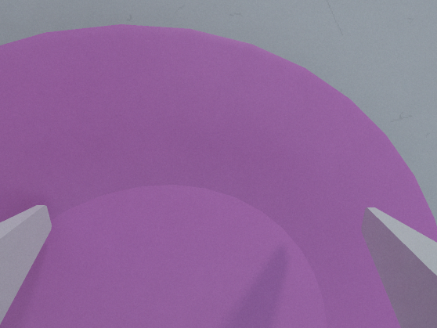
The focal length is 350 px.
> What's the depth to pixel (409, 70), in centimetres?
15.3 centimetres
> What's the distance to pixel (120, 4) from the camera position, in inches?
4.7 inches
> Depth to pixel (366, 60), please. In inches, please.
5.8 inches
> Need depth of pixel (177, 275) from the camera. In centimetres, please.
12.7 centimetres
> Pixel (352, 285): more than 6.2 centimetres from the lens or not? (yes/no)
Yes
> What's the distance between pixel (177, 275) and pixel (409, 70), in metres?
0.132 metres
